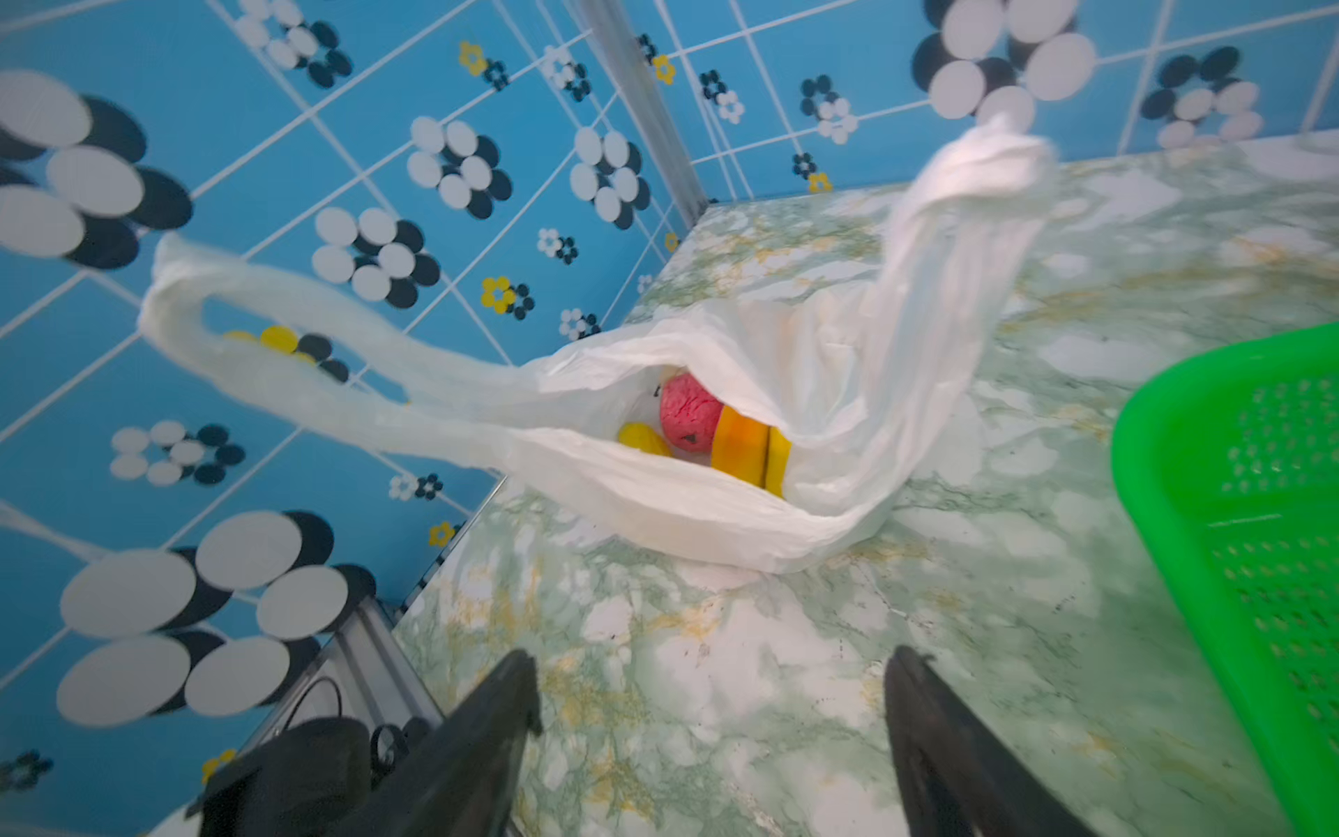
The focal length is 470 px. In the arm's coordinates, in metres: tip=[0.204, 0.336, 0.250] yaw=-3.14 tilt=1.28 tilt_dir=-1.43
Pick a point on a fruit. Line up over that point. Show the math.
Fruit: pixel (693, 413)
Spot straight below the gripper: (897, 810)
Offset right in the picture ≈ -0.094 m
Offset up in the picture ≈ 0.265 m
Picture right, in the arm's axes = (cos(yaw), sin(yaw)) = (cos(-3.14), sin(-3.14)) = (-1.000, -0.002)
Picture up, in the arm's axes = (-sin(yaw), cos(yaw)) = (0.002, -1.000)
Move = offset right · picture right + offset up · picture up = -0.094 · (-1.000, -0.002) + 0.265 · (0.002, -1.000) = (0.095, -0.265) m
Goal = tip + move = (0.204, 0.336) + (0.095, -0.265) = (0.299, 0.071) m
Length of the move = √(0.095² + (-0.265)²) = 0.282 m
Lined up already (within 0.02 m)? 0.282 ≥ 0.02, so no
